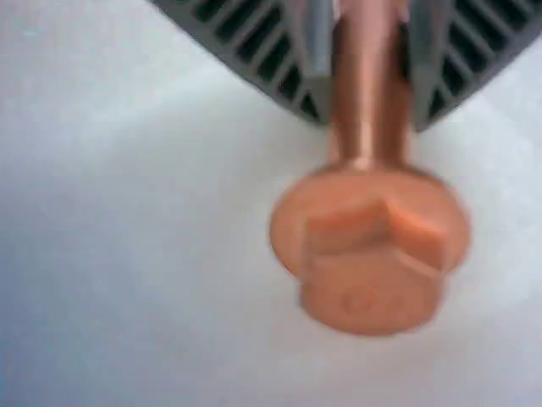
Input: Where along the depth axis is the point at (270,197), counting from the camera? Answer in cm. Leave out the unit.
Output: 13.7
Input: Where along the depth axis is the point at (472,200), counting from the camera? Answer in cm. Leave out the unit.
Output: 12.2
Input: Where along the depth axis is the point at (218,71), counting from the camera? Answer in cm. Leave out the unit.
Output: 12.1
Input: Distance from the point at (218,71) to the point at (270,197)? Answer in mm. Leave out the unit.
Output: 46
